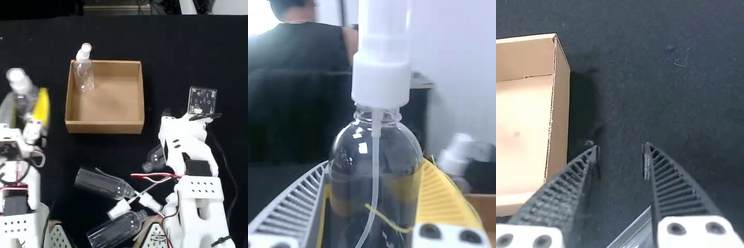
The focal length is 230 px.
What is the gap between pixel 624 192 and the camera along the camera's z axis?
196 millimetres

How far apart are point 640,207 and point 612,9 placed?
9.48 inches

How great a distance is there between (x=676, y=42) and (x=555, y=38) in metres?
0.131

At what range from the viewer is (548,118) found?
0.234 m

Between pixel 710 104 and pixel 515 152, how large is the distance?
189 mm

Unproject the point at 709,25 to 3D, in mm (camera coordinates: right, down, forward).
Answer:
(102, -112, 265)

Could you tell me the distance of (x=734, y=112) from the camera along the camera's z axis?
0.705 ft

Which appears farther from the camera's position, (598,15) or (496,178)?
(598,15)

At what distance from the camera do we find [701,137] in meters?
0.209

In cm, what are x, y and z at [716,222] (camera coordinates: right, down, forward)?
(3.3, 3.3, 7.9)

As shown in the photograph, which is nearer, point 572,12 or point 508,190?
point 508,190

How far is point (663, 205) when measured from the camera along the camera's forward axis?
0.091 m

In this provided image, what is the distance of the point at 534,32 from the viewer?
29.7 centimetres

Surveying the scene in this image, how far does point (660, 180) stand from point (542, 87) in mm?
192

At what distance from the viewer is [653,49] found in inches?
10.26

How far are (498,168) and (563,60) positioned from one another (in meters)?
0.119

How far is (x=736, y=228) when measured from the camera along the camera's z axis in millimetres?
173

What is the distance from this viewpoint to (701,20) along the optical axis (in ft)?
0.884

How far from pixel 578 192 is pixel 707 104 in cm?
16.7

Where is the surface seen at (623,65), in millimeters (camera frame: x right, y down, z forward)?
(4, -65, 257)
